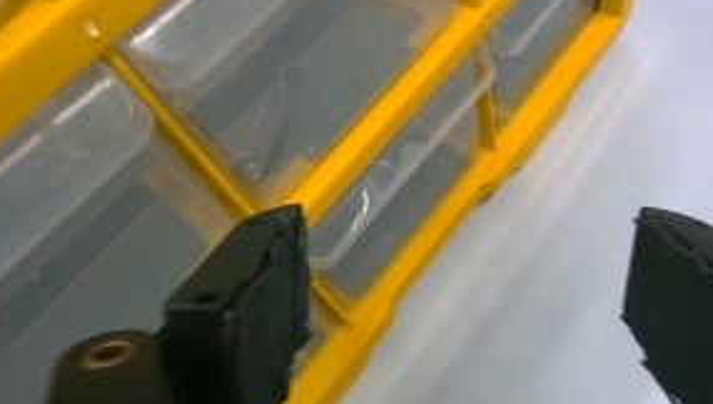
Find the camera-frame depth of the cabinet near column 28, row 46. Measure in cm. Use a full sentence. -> The z-distance from the camera to the cabinet near column 28, row 46 is 10.9 cm.
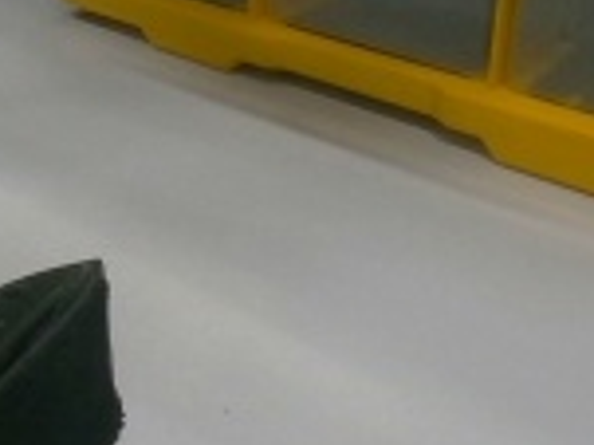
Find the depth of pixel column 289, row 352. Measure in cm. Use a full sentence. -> The z-distance from the camera to pixel column 289, row 352 is 24.5 cm.
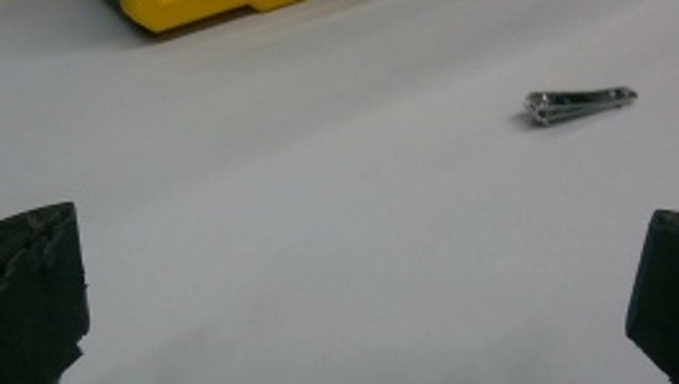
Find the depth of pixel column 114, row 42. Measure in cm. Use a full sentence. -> The z-distance from the camera to pixel column 114, row 42 is 31.3 cm.
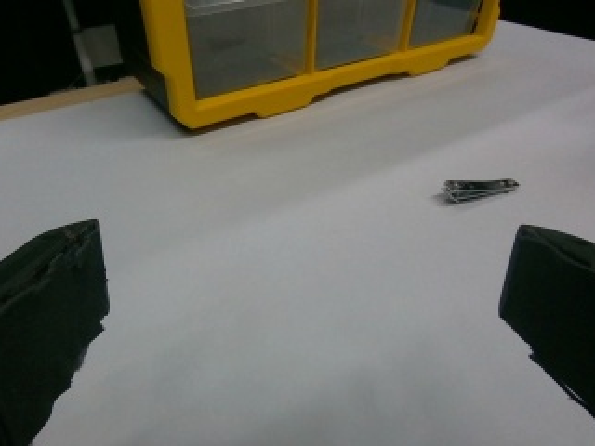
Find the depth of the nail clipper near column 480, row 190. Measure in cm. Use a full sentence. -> The z-distance from the camera to the nail clipper near column 480, row 190 is 27.4 cm.
